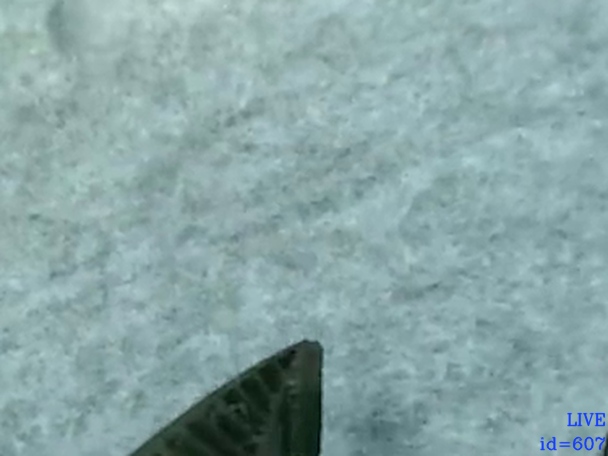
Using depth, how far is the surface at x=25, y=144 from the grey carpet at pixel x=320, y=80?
5.8 cm.
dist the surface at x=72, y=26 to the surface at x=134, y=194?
3.4 cm.
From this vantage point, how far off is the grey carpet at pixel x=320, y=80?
13.5 cm.
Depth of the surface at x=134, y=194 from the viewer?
14.1 cm.
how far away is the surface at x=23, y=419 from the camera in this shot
14.3 cm.
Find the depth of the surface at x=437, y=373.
13.0 cm.
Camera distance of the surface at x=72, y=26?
14.4 cm.
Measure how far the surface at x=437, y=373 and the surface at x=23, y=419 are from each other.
7.8 cm.
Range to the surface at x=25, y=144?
14.5 cm.
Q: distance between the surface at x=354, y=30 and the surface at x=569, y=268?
5.8 cm.
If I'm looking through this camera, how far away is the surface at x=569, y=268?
12.6 cm.
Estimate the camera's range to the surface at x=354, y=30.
13.4 cm.
